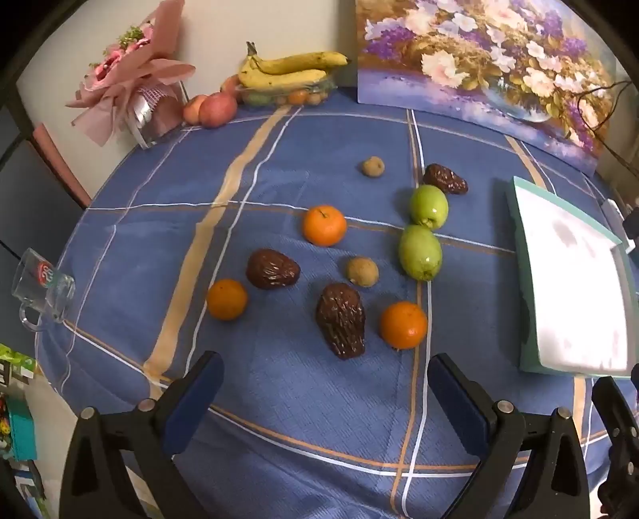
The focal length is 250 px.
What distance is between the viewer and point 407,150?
281mm

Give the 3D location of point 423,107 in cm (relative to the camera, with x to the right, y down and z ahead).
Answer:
(18.0, -31.2, 33.3)

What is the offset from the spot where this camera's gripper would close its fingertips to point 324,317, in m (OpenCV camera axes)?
(0.001, -0.009, 0.042)

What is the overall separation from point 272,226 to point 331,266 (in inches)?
2.99

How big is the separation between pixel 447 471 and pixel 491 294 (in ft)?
0.529

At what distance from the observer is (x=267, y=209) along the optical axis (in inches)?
9.88

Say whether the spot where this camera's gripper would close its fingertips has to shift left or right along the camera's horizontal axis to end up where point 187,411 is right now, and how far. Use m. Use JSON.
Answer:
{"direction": "left", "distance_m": 0.047}

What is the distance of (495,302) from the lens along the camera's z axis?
0.187 metres

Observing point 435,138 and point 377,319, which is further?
point 435,138

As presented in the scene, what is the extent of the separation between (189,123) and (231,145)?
0.625 ft

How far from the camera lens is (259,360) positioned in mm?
184

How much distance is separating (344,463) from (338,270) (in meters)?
0.160

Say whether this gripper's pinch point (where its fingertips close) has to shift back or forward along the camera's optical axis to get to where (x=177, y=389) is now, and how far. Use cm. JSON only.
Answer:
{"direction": "back", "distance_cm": 6.1}

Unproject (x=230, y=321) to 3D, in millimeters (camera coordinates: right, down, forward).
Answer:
(-80, 35, 200)

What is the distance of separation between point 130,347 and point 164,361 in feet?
0.181

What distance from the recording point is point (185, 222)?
25.7cm

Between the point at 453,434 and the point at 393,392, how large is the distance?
0.064 metres

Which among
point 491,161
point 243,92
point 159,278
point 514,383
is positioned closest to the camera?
point 514,383

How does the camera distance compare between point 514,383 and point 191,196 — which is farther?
point 191,196

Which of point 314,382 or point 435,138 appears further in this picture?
point 435,138

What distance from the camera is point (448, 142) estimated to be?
0.289m

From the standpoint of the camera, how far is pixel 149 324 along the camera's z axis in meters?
0.203

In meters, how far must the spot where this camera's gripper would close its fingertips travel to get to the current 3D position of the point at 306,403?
0.069

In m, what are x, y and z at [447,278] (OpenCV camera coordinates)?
(0.113, -0.002, 0.201)

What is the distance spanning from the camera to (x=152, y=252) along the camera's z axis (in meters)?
0.243

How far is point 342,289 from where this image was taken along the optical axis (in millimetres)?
176

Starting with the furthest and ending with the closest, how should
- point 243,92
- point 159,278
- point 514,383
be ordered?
point 243,92, point 159,278, point 514,383
